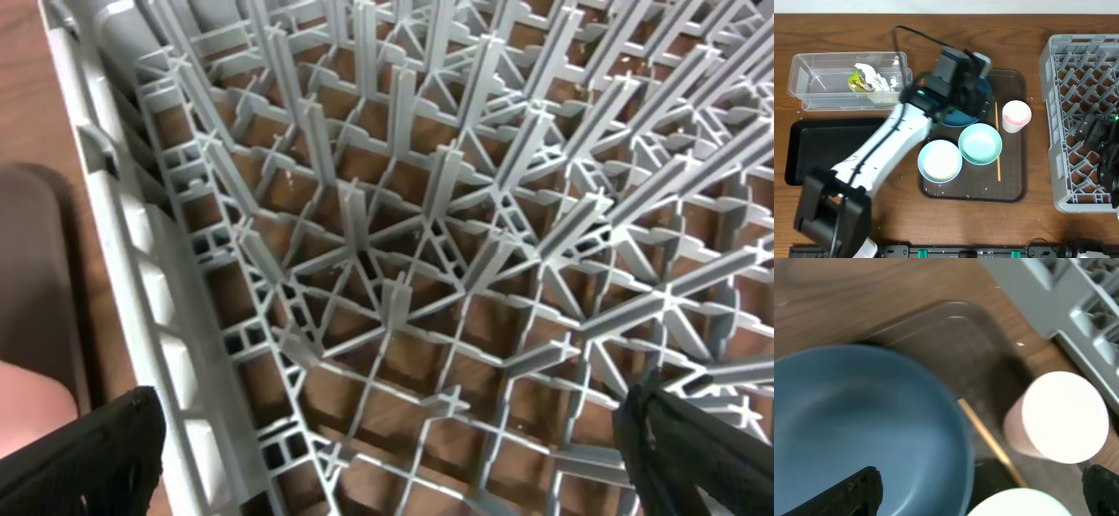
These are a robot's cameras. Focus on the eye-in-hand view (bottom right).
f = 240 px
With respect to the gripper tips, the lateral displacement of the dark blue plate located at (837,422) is fourteen centimetres left.
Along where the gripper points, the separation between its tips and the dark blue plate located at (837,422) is twelve centimetres.
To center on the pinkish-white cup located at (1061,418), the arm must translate right.
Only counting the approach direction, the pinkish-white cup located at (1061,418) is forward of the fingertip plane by ten centimetres.
